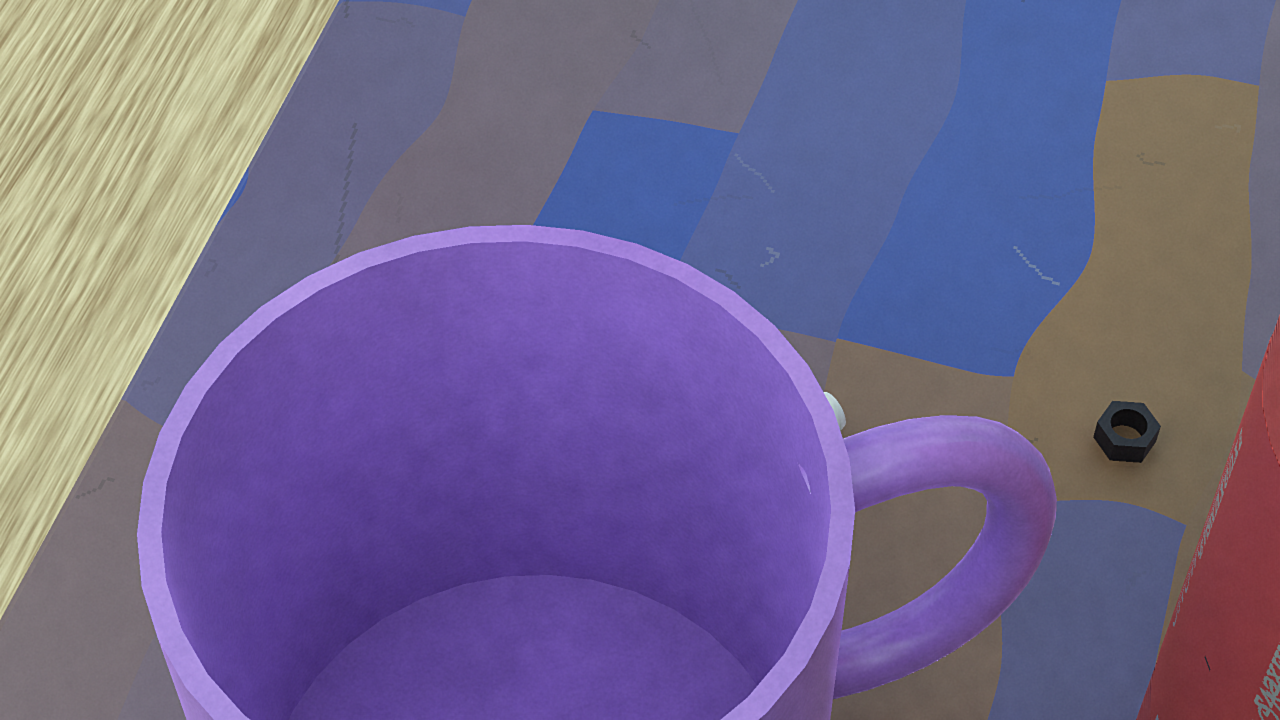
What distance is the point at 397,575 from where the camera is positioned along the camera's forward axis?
36.6 centimetres

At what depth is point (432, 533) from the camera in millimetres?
362

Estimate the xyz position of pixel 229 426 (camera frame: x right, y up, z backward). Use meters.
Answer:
(-0.056, -0.009, -0.304)

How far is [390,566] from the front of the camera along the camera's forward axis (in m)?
0.363

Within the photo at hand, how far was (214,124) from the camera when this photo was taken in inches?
56.36

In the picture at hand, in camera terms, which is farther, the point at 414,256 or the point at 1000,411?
the point at 1000,411

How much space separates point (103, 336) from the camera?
132.9 cm

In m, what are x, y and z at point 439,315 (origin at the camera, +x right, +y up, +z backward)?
(-0.029, 0.006, -0.320)

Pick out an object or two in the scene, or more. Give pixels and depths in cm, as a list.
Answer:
- mug (543, 500): 36.0 cm

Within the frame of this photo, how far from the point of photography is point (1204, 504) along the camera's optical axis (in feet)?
1.282

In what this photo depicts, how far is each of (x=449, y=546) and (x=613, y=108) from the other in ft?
0.387

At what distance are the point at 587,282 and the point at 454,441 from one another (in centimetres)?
4.4

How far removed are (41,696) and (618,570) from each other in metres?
0.097

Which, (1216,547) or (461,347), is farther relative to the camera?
(461,347)

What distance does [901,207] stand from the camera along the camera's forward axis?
1.419 feet

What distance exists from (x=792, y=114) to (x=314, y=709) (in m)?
0.159

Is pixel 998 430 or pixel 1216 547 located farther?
pixel 998 430

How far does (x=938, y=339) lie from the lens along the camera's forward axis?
1.355 ft
